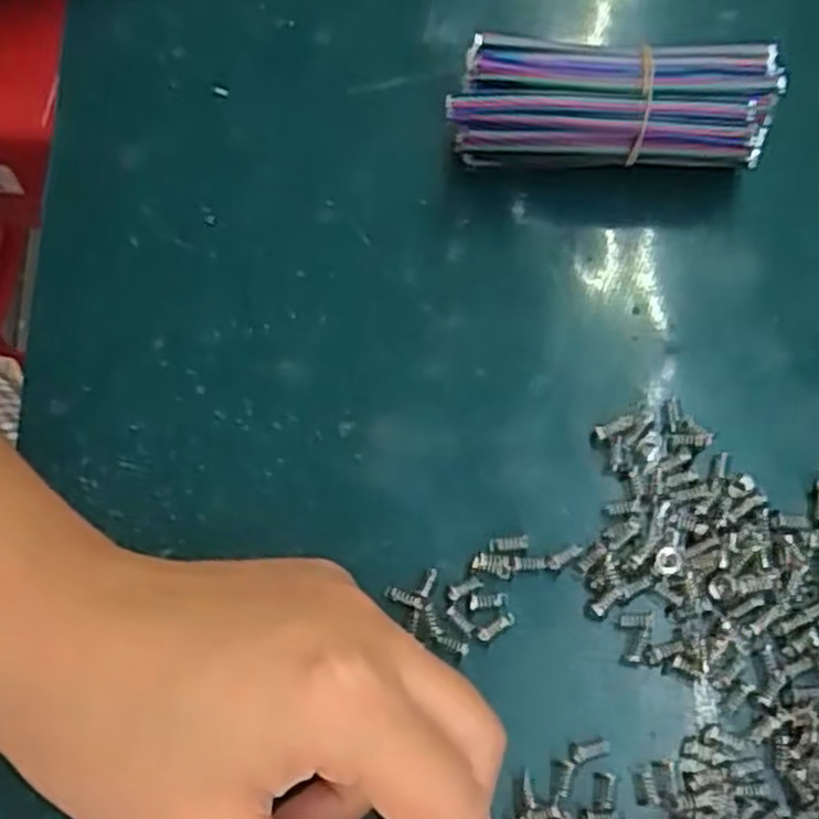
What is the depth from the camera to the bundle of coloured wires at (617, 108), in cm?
29.4
